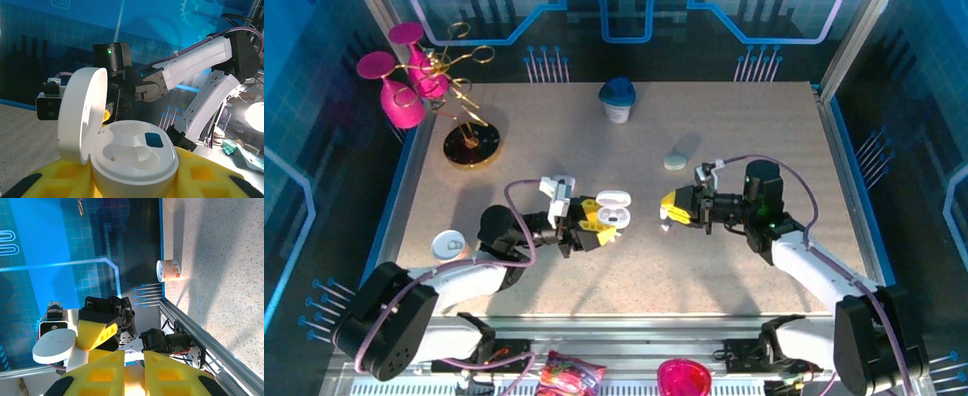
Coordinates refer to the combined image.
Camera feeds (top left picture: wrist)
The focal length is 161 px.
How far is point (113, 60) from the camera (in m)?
0.294
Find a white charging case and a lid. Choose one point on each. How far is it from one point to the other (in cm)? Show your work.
White charging case: pixel (136, 155), depth ~ 7.2 cm
Lid: pixel (80, 115), depth ~ 5.7 cm
Gap across the image ~ 2.8 cm
Depth gap = 7.2 - 5.7 = 1.5 cm
Straight-line distance = sqrt(gap across the image**2 + depth gap**2) = sqrt(2.8**2 + 1.5**2) = 3.2 cm
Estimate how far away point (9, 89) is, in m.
0.735
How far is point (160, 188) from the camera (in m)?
0.061
